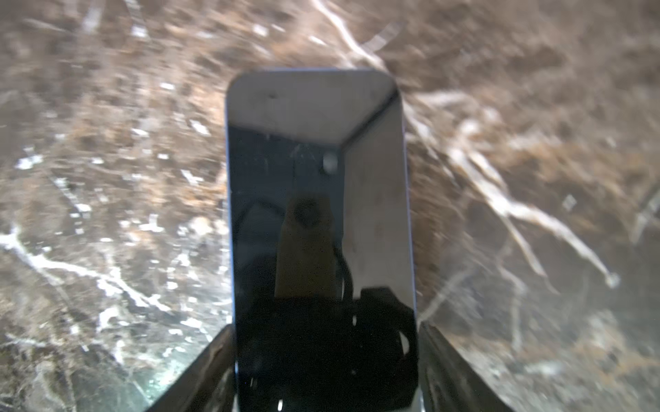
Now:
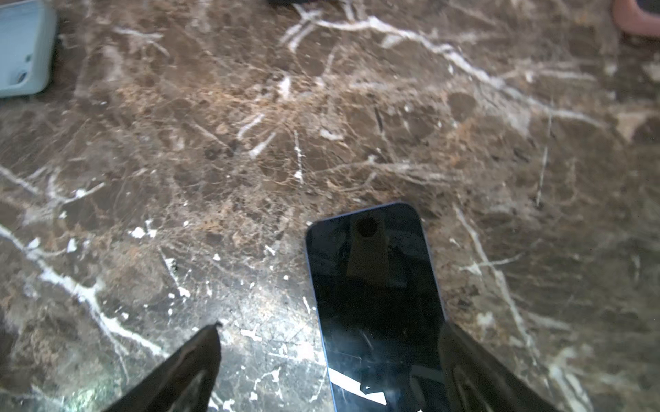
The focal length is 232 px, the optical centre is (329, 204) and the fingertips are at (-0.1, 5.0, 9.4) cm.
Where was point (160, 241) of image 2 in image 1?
[46, 164]
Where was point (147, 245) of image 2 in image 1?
[37, 173]
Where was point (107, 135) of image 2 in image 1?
out of view
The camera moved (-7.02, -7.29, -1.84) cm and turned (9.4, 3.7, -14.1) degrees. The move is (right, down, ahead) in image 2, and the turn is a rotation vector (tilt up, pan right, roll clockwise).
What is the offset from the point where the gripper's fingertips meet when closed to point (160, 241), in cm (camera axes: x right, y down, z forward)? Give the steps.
Match in image 1: (46, 164)
Lens distortion: small
With the camera's turn undone = (46, 164) rotated by (-9.4, -3.7, 14.1) degrees = (34, 128)
Disparity in x = 34 - 160 = -126 px
Pixels from centre = 34 - 329 = -295 px
Depth = (focal length · move right - pixels from centre · move ahead) / disparity = (232 · (-7.02) - (-295) · (-1.84)) / (-126) = (-1628.64 - 542.8) / (-126) = -2171.44 / (-126) = 17.2 cm
Right of the camera ≈ -12.6 cm
Down from the camera ≈ 2.6 cm
Offset = (right, down, depth) - fingertips = (-12.6, 2.6, 17.2) - (-0.1, 5.0, 9.4) = (-12.5, -2.4, 7.8) cm
Would closing now pinch that exact spot? no
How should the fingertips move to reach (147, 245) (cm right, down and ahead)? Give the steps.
Match in image 1: (37, 173)
Lens distortion: small
With the camera's turn undone = (37, 173) rotated by (-9.4, -3.7, 14.1) degrees = (20, 134)
Disparity in x = 20 - 147 = -127 px
Pixels from centre = 20 - 329 = -309 px
Depth = (focal length · move right - pixels from centre · move ahead) / disparity = (232 · (-7.02) - (-309) · (-1.84)) / (-127) = (-1628.64 - 568.56) / (-127) = -2197.2 / (-127) = 17.3 cm
Right of the camera ≈ -13.7 cm
Down from the camera ≈ 2.9 cm
Offset = (right, down, depth) - fingertips = (-13.7, 2.9, 17.3) - (-0.1, 5.0, 9.4) = (-13.6, -2.1, 7.9) cm
Would closing now pinch that exact spot? no
